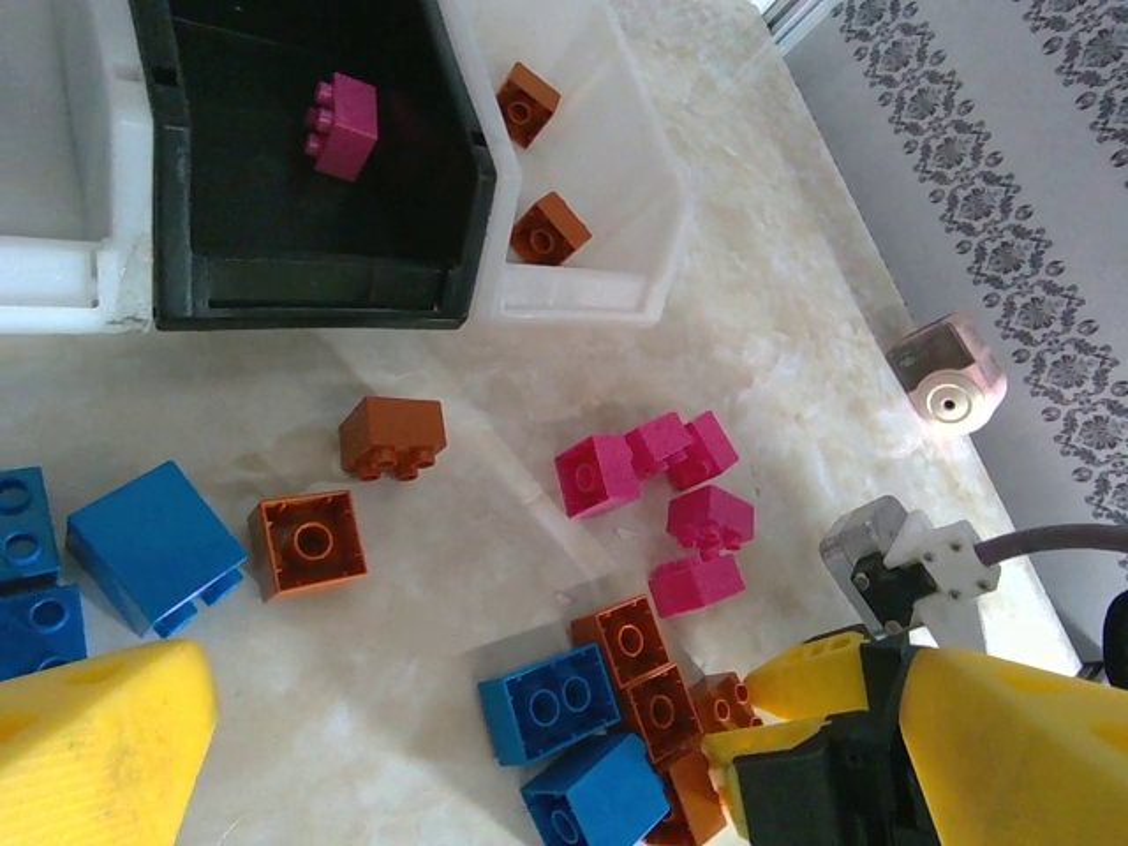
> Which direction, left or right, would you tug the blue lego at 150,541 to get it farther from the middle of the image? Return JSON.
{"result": "left"}
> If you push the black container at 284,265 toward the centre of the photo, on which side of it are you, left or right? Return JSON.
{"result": "left"}
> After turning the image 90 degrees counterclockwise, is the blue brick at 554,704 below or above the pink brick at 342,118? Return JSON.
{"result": "above"}
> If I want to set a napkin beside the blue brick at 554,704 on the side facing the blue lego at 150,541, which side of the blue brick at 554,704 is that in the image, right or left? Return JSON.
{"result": "left"}
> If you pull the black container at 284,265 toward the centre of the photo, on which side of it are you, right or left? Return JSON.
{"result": "right"}
